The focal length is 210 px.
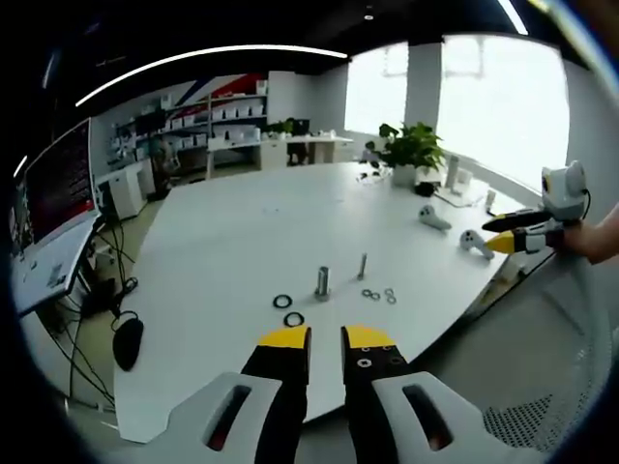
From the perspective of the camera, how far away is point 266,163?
2.950m

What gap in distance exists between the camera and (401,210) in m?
0.743

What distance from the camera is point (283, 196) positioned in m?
0.804

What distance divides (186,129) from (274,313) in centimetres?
597.5

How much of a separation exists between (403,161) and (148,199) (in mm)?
4384

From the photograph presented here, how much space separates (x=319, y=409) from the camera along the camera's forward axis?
198 millimetres

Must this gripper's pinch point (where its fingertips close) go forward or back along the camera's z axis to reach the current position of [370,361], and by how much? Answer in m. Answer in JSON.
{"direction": "back", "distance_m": 0.049}

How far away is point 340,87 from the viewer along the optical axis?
3.942 meters

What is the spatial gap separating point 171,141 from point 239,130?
1994mm

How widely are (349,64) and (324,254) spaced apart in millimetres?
4968

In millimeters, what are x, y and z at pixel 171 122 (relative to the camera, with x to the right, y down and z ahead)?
(-4060, -3066, 3744)

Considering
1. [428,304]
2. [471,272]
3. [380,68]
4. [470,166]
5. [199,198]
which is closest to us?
[428,304]

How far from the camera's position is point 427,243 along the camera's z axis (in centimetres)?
55.1

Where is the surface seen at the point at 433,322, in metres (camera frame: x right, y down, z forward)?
(0.207, 0.160, 0.318)

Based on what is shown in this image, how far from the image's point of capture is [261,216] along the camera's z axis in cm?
65.1

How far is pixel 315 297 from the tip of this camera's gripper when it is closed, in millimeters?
260

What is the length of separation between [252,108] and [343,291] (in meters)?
5.706

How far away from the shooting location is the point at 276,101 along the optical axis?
4.625 m

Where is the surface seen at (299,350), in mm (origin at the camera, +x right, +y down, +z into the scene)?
(-11, 52, 83)

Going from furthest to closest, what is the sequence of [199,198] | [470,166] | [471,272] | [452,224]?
[470,166], [199,198], [452,224], [471,272]

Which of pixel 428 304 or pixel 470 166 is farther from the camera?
pixel 470 166

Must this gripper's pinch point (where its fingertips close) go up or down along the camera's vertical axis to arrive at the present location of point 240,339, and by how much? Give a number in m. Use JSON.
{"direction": "down", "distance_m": 0.117}

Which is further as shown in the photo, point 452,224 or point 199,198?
point 199,198

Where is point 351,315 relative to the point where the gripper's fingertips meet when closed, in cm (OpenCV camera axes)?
(5.3, 8.9, 21.6)

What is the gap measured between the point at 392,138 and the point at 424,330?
0.941 meters

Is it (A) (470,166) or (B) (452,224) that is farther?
(A) (470,166)

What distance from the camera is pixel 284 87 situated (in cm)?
454.5
